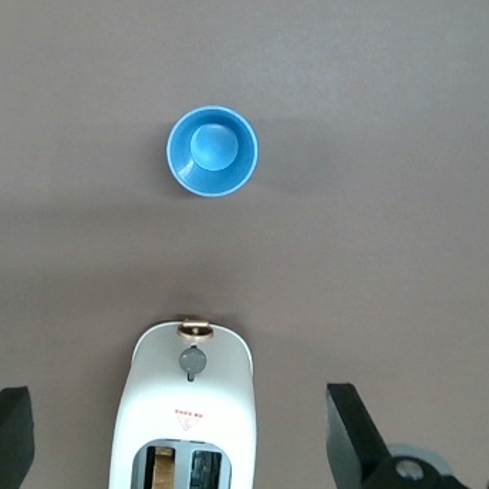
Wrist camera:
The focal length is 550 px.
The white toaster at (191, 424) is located 0.35 metres from the end effector's fingertips.
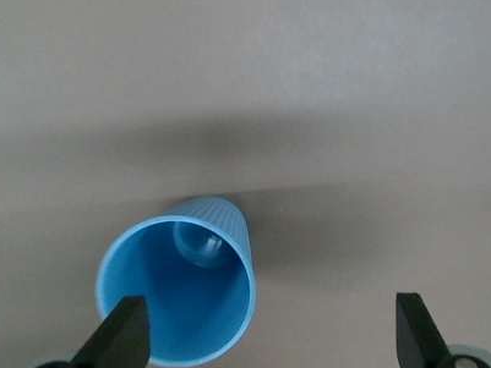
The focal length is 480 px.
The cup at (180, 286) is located 0.18 metres from the end effector's fingertips.
